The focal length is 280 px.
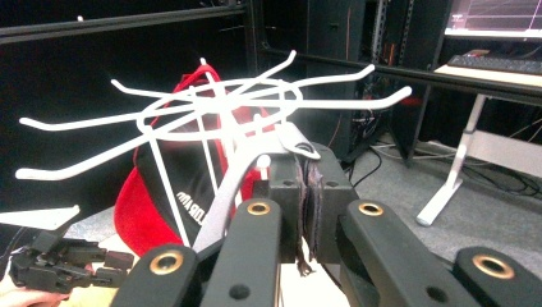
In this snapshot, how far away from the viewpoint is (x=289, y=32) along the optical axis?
154.2 cm

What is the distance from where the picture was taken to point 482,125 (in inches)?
57.36

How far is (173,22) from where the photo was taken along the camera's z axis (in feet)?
3.869

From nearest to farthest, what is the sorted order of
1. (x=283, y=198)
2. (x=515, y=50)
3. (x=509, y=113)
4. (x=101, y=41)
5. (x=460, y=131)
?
(x=283, y=198) → (x=101, y=41) → (x=515, y=50) → (x=509, y=113) → (x=460, y=131)

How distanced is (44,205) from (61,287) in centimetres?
100.9

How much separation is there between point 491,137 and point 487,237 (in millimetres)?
478

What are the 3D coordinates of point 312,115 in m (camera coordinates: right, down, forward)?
(0.264, -0.234, 1.749)

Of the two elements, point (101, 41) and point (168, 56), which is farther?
point (168, 56)

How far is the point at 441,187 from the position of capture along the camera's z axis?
159.2cm

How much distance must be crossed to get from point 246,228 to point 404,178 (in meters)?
1.855

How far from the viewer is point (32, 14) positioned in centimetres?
90.9

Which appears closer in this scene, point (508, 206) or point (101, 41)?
point (101, 41)

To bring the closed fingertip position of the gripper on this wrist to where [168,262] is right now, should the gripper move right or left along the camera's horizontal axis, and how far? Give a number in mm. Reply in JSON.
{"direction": "left", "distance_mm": 31}

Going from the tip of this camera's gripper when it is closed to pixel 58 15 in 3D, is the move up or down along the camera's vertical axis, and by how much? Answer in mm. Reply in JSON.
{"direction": "up", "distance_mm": 480}

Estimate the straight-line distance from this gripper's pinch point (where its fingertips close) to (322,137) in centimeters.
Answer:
171.4

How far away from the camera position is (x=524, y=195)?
1529mm

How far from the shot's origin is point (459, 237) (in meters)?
1.307

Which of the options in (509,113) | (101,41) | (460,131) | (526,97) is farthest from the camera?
(460,131)

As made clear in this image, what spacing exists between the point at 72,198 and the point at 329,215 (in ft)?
4.704

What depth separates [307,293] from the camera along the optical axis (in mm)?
477

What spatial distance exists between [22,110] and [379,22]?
5.859 ft

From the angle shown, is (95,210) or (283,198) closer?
(283,198)

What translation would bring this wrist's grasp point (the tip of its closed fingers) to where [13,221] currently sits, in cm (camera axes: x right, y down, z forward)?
(-34.2, 8.3, 24.5)

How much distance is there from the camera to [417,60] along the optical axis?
1.535 meters

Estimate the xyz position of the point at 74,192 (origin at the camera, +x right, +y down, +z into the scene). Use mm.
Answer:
(-850, 172, 1197)

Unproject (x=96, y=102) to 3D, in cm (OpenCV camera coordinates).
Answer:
(-70.2, -20.2, 111.5)

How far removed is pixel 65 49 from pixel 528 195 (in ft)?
7.556
